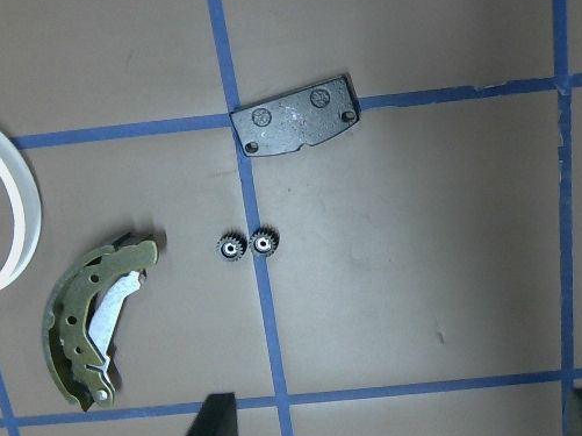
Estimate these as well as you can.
Prompt: In the direction the gripper is pointing, how far off is the small black toothed bearing gear at (232, 245)? Give it in cm. Round it. Answer in JSON.
Response: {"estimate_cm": 26}

